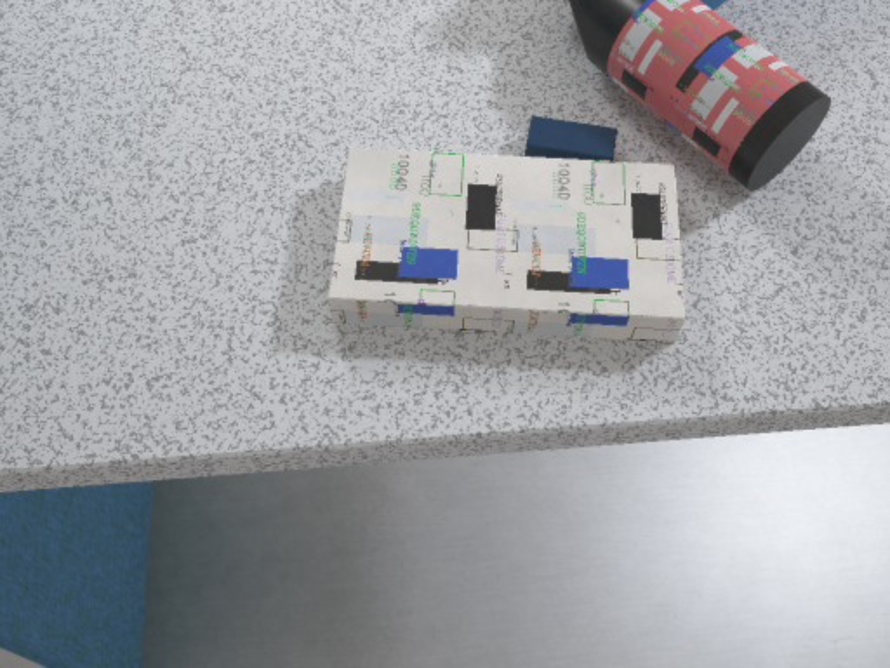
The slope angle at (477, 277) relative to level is 0°.
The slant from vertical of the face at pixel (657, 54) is 40°.
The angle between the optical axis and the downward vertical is 28°.
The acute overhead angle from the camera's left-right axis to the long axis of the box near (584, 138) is 11°.
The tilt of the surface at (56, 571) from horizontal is 90°.
